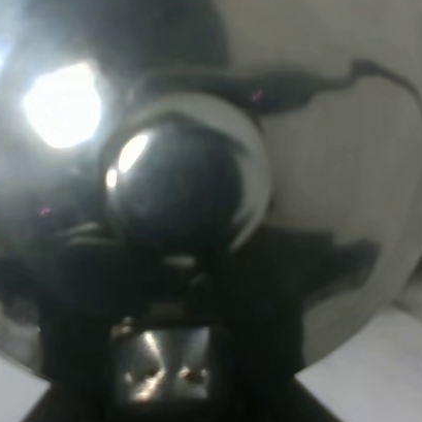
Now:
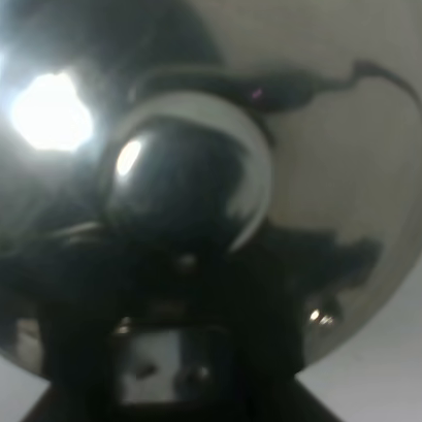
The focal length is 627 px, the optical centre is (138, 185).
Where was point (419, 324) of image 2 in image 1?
out of view
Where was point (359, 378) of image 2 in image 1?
out of view
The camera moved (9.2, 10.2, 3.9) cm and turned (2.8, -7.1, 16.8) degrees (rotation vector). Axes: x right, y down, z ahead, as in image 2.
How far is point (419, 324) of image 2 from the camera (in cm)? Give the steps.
In image 1: out of view, so can't triangulate
Depth ≈ 21.1 cm
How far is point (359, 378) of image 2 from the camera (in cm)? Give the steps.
In image 1: out of view, so can't triangulate
Depth ≈ 21.3 cm
